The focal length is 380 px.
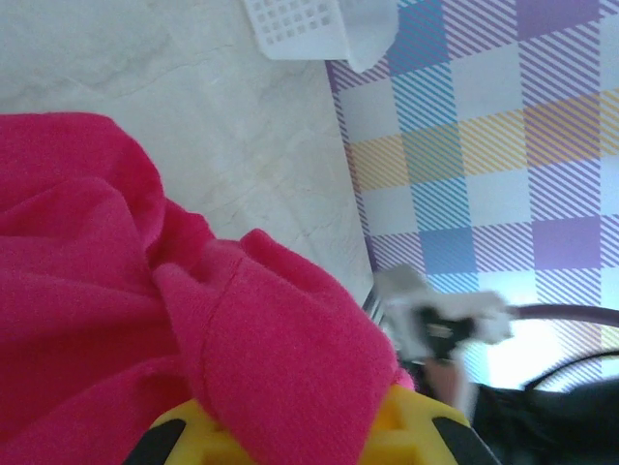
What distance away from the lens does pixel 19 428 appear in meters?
0.137

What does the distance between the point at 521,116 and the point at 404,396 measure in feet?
1.934

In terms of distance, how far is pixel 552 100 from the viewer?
0.518 meters

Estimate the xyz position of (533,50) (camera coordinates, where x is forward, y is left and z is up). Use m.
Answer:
(0.505, -0.308, 0.246)

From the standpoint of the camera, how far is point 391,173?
65.0 centimetres

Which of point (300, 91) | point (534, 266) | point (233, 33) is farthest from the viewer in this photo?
point (534, 266)

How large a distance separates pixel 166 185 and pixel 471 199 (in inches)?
19.83

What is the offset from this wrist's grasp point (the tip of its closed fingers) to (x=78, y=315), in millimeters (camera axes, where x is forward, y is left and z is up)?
(53, 88, 4)

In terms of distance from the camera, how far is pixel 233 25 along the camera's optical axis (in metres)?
0.361

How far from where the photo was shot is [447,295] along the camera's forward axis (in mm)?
183

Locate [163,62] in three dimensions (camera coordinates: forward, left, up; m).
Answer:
(0.281, 0.104, 0.127)

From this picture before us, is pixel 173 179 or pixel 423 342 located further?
pixel 173 179

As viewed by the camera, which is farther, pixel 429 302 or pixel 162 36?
pixel 162 36

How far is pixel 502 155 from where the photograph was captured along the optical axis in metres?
0.571

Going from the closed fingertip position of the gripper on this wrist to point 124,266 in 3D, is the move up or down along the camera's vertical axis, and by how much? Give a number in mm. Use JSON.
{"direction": "up", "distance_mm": 21}

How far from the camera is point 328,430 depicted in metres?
0.060

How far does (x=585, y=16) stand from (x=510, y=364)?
1.815 ft

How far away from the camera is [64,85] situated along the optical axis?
0.214 m

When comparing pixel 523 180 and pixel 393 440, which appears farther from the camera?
pixel 523 180

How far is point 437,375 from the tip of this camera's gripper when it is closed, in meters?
0.144

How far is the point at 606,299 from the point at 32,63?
0.762 m

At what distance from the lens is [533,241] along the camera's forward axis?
60.3cm

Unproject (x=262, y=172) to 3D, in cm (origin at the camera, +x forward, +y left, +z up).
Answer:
(38.6, 4.2, 6.2)

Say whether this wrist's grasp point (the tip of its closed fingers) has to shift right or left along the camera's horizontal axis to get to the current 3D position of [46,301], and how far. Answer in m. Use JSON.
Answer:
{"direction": "left", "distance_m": 0.098}

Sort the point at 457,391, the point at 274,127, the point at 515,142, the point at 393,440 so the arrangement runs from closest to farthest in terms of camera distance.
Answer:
the point at 393,440, the point at 457,391, the point at 274,127, the point at 515,142

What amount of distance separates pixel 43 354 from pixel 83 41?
0.185 meters

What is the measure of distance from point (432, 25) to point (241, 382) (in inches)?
23.77
